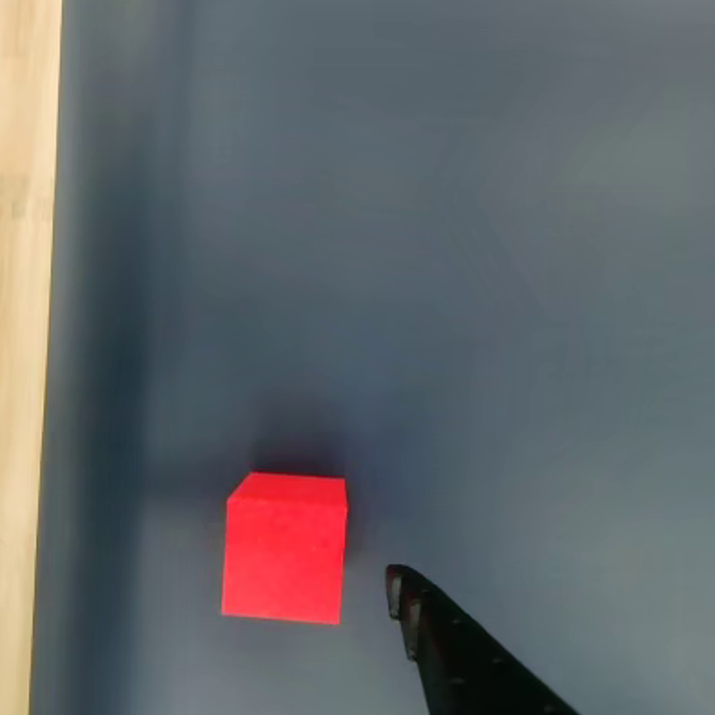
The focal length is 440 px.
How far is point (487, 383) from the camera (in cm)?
15.4
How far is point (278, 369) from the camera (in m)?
0.15
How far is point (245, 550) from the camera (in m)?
0.12
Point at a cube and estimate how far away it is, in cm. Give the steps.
Pixel: (285, 545)
Opposite edges: (226, 543), (343, 551)
Size in the image = √((343 - 226)² + (551 - 543)²) = 117 px
True size ≈ 3.2 cm
Distance from the camera = focal length · true size / size in the image = 440 · 3.2 / 117 = 12.0 cm
